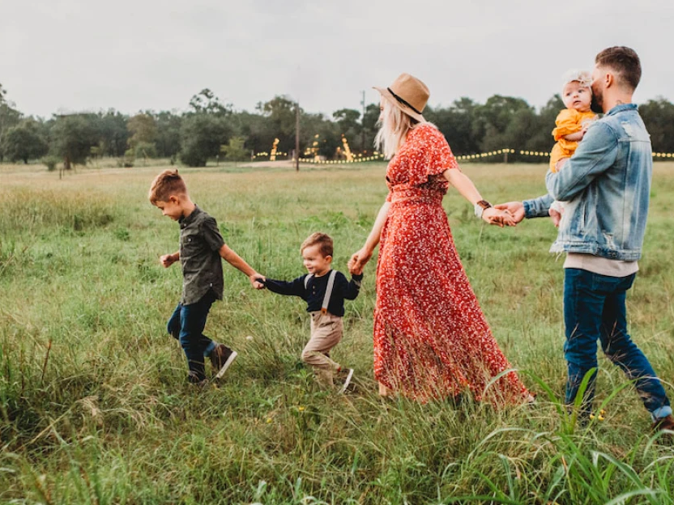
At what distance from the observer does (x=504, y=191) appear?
79.6 feet

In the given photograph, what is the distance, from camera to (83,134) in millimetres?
39577

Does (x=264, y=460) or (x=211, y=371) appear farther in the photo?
(x=211, y=371)

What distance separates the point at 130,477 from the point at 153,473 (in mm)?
130

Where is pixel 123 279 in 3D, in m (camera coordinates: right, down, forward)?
(-2.40, 0.31, 6.44)

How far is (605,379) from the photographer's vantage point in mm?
4149

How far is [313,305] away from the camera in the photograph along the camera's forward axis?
385cm

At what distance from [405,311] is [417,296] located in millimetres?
121

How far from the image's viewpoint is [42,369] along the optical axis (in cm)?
328

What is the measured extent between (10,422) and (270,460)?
1.41 metres

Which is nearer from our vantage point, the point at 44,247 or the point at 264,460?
the point at 264,460

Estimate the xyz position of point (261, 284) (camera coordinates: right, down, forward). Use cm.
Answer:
(-50, 21, 383)

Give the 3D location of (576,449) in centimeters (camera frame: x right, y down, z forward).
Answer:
(92, 76, 230)

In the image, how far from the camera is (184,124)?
52.1 meters

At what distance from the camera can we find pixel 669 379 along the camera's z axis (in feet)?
12.9

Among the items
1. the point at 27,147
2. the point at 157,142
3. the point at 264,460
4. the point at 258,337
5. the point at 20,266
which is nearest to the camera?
the point at 264,460

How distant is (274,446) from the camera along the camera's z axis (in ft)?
9.94

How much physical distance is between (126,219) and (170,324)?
8092mm

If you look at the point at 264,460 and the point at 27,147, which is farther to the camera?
the point at 27,147

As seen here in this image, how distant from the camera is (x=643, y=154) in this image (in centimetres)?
298

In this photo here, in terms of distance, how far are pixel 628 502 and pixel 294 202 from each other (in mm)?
15362

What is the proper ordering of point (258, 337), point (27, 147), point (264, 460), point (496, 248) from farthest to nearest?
point (27, 147)
point (496, 248)
point (258, 337)
point (264, 460)

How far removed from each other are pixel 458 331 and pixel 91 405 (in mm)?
2161
